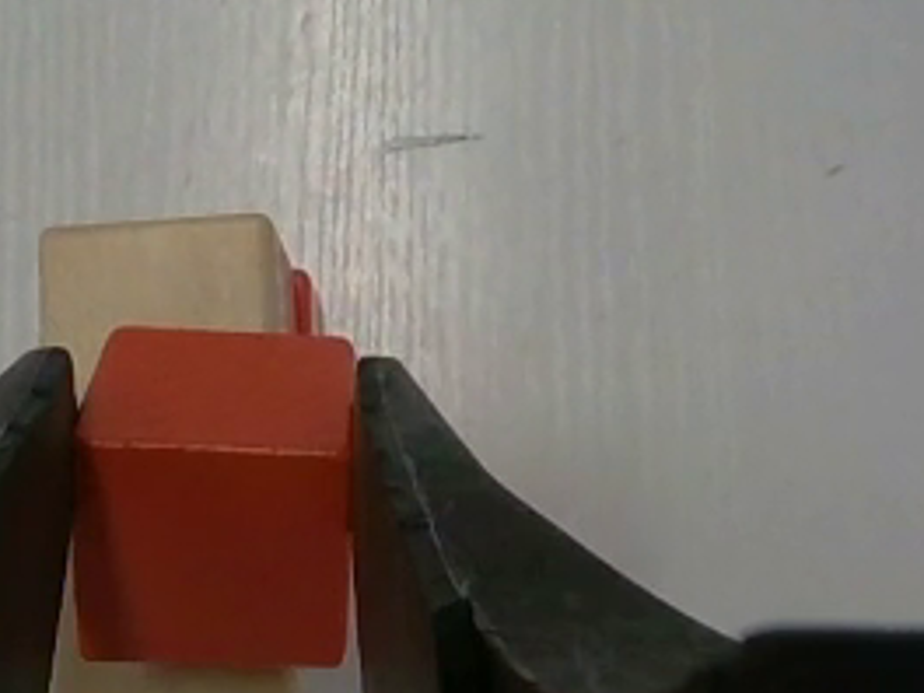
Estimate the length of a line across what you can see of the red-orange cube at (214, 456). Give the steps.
Real span ≈ 3.6 cm
Edge pixels: (208, 662), (219, 334)
Span in the image = √((219 - 208)² + (662 - 334)²) = 328 px
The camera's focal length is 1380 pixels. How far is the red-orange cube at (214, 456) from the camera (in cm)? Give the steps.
Distance = focal length · real span / span in the image = 1380 · 3.6 / 328 = 15.1 cm
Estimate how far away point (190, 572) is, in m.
0.144
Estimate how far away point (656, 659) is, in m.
0.070
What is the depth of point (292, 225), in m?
0.244
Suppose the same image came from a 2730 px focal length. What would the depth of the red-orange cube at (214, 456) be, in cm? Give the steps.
Distance = focal length · real span / span in the image = 2730 · 3.6 / 328 = 30.0 cm
